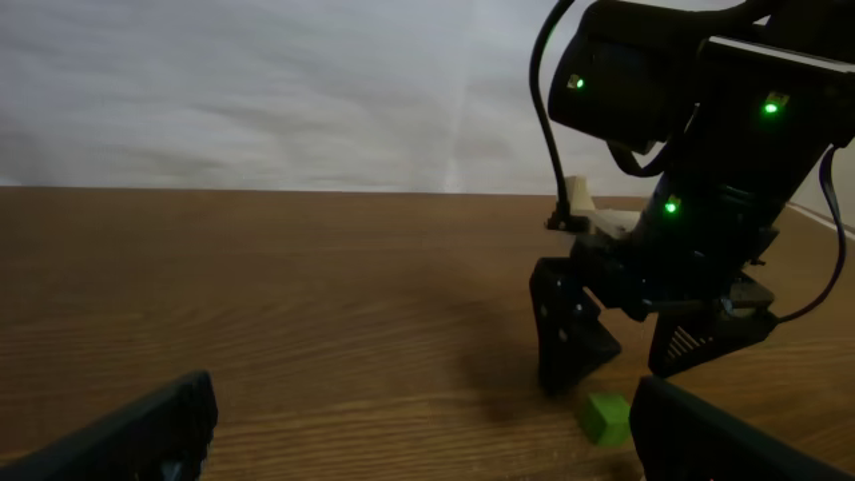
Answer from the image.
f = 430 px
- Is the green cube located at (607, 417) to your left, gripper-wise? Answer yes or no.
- no
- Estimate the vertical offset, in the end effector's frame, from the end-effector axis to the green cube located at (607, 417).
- About 17.7 centimetres down.
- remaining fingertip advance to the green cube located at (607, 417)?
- Close to 15.8 centimetres.
